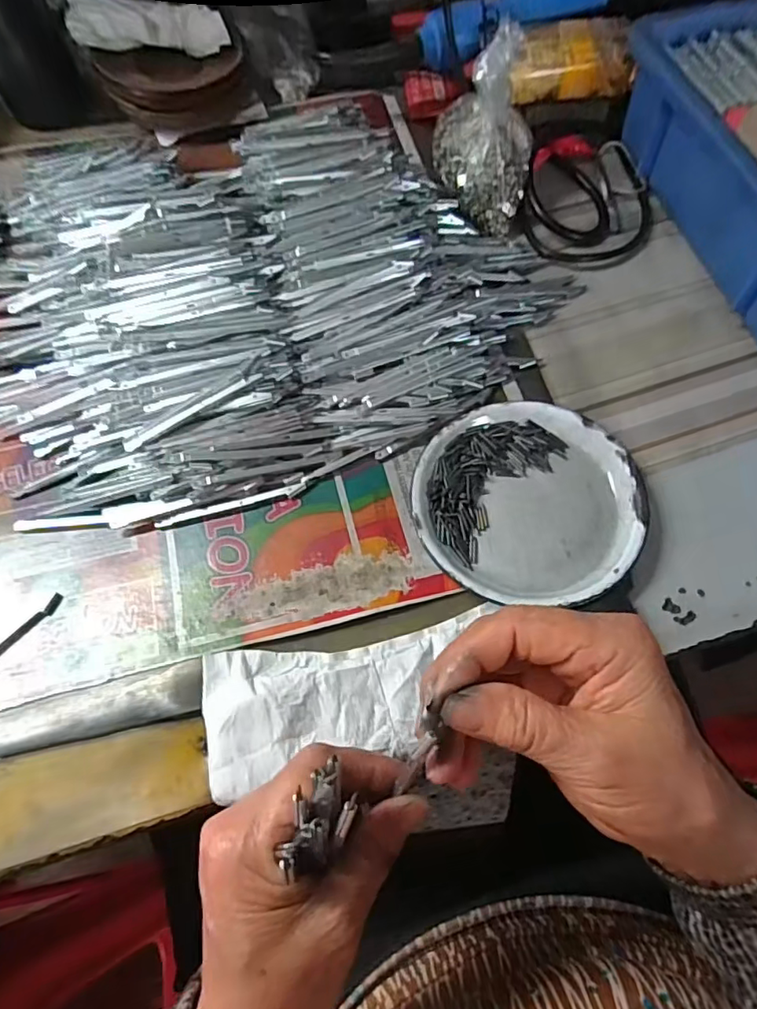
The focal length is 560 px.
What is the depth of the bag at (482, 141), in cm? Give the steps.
Opposite edges: (504, 21), (504, 235)
Physical size: about 15.5 cm
Size in pixels = 235 - 21 = 214 px
Distance from the camera = focal length * physical size / size in pixels = 560 * 15.5 / 214 = 40.6 cm
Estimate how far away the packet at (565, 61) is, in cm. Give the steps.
Opposite edges: (511, 72), (632, 61)
Physical size: about 9.5 cm
Size in pixels = sqrt((632 - 511)^2 + (72 - 61)^2) = 121 px
Distance from the camera = focal length * physical size / size in pixels = 560 * 9.5 / 121 = 44.0 cm
